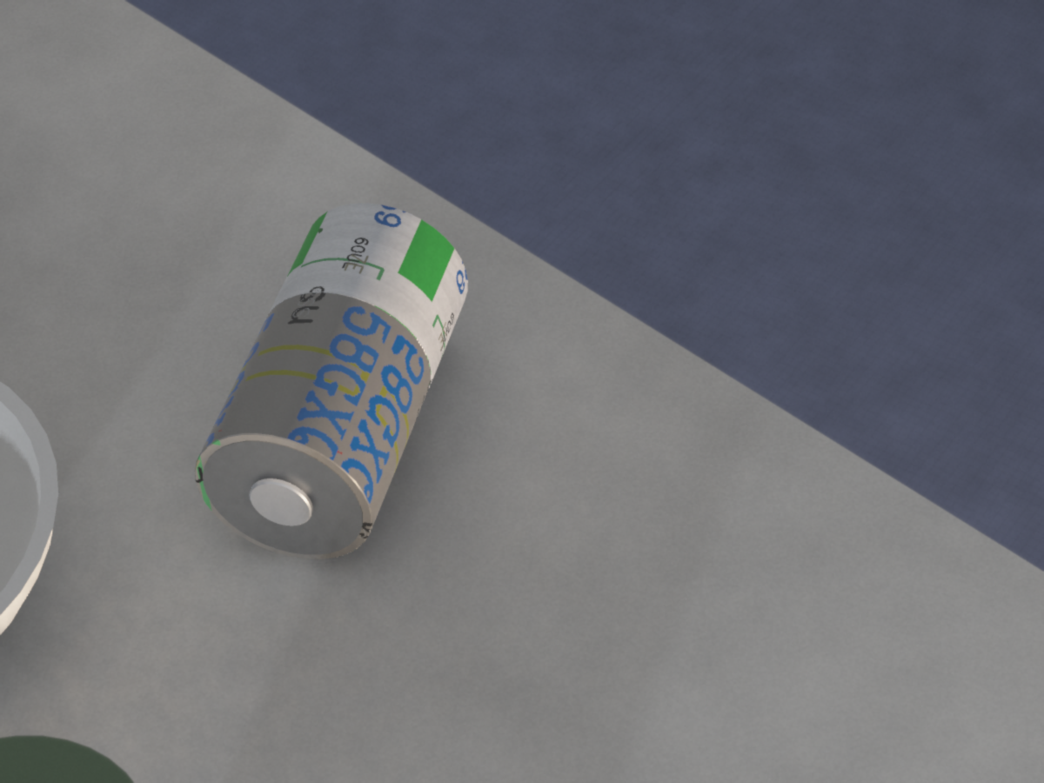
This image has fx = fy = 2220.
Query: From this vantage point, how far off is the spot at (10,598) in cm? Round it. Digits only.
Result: 37
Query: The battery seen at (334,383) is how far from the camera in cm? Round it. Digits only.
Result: 39
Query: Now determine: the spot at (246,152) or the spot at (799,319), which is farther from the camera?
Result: spot at (799,319)
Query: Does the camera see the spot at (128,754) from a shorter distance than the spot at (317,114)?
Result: yes
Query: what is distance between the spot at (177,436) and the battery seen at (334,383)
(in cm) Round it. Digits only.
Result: 5
